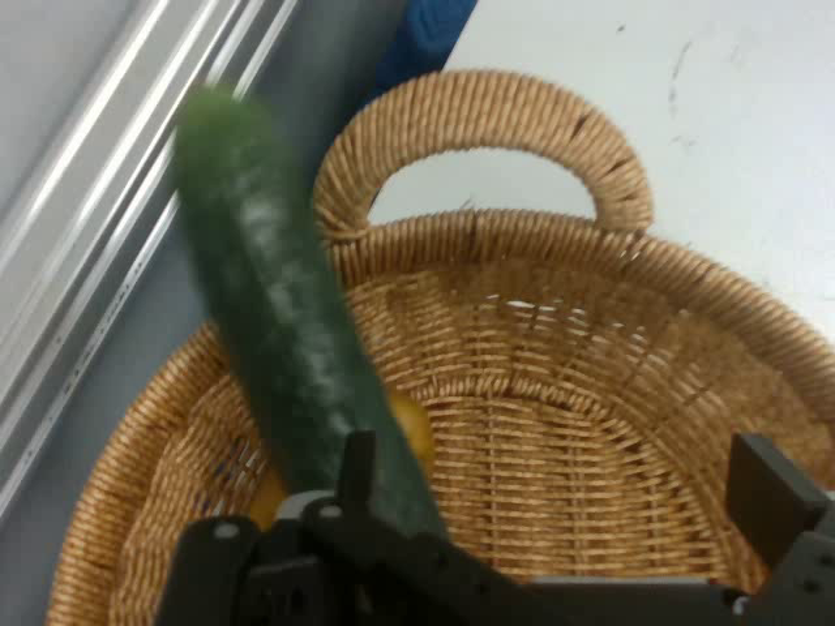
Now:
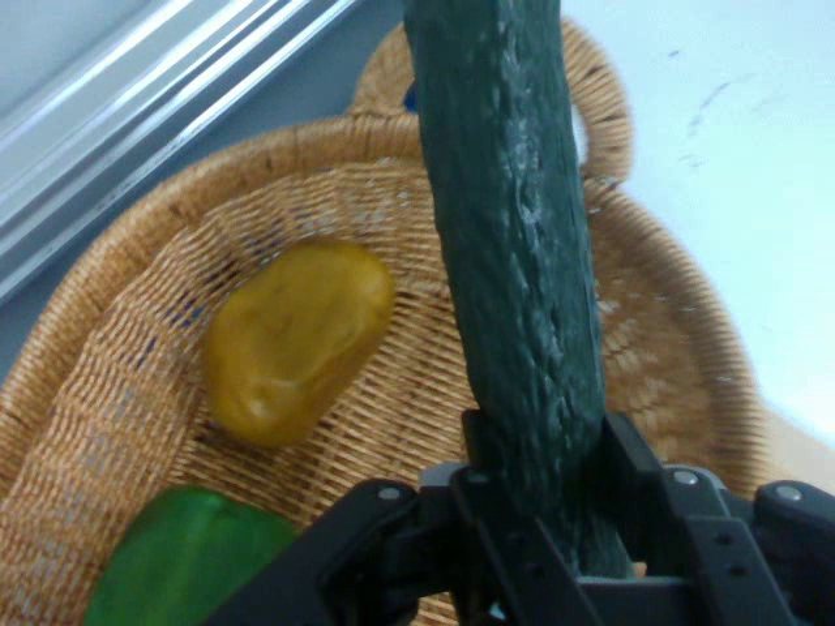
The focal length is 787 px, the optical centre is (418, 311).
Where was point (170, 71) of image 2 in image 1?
[89, 222]
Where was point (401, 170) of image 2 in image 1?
[388, 282]
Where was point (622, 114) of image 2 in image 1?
[630, 155]
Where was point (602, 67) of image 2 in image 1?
[589, 114]
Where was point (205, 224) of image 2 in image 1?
[194, 422]
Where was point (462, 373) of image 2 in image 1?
[531, 474]
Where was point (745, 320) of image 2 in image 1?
[811, 300]
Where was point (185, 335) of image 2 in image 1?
hidden
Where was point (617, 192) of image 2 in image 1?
[648, 238]
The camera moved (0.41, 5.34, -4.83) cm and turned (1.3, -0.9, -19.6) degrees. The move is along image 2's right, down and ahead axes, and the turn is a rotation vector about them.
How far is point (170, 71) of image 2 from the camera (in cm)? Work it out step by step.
In image 1: (89, 222)
Lens distortion: small
With the camera's turn undone = (89, 222) rotated by (-1.3, 0.9, 19.6) degrees = (150, 138)
Parallax in y = 138 - 71 = 67 px
Pixels from centre = 138 - 311 = -173 px
Depth = (focal length * move down - pixels from centre * move ahead) / parallax = (787 * 5.34 - (-173) * (-4.83)) / 67 = (4202.58 - 835.59) / 67 = 3366.99 / 67 = 50.3 cm
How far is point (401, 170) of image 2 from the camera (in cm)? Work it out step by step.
In image 1: (388, 282)
Lens distortion: small
With the camera's turn undone = (388, 282) rotated by (-1.3, 0.9, 19.6) degrees = (409, 293)
Parallax in y = 293 - 170 = 123 px
Pixels from centre = 293 - 311 = -18 px
Depth = (focal length * move down - pixels from centre * move ahead) / parallax = (787 * 5.34 - (-18) * (-4.83)) / 123 = (4202.58 - 86.94) / 123 = 4115.64 / 123 = 33.5 cm
